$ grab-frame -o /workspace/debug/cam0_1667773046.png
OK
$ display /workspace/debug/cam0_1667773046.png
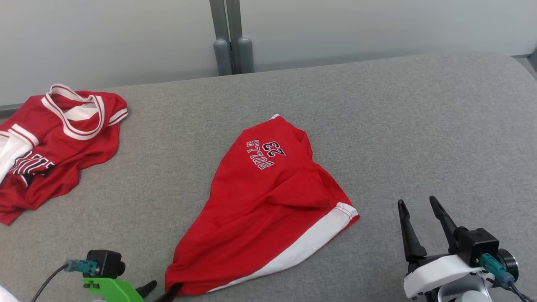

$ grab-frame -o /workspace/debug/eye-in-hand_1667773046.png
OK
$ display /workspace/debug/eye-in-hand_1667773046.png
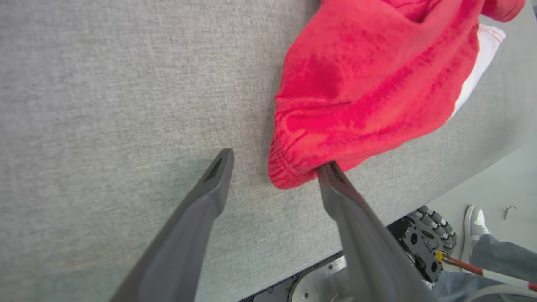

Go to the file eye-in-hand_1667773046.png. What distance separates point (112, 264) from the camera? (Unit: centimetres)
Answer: I'd say 9.3 centimeters.
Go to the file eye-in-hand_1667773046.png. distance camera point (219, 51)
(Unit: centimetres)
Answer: It's about 11.0 centimeters away.
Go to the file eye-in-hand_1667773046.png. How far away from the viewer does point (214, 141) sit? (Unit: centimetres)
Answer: Approximately 11.0 centimeters.
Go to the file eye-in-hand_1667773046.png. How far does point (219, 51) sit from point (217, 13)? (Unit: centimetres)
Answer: Straight line: 2.1 centimeters.
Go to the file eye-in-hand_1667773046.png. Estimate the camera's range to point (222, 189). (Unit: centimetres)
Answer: Depth: 8.4 centimeters.
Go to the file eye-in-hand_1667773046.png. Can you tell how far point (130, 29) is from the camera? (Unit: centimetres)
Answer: It's roughly 9.5 centimeters from the lens.
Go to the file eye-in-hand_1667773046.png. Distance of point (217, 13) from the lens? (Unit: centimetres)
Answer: I'd say 11.0 centimeters.
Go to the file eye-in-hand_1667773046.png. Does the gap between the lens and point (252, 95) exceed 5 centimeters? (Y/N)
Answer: Y
